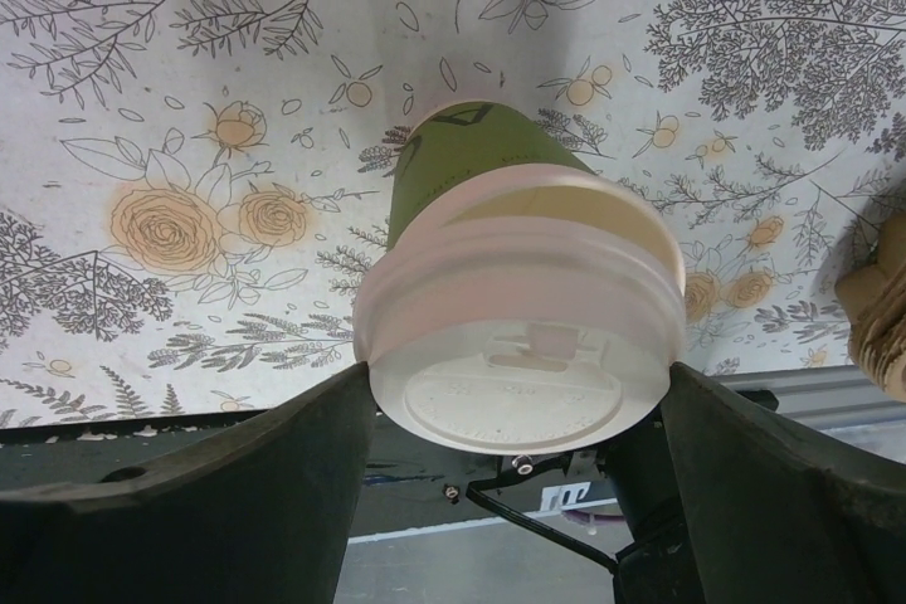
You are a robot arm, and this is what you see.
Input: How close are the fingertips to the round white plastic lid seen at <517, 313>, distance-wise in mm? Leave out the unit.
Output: 39
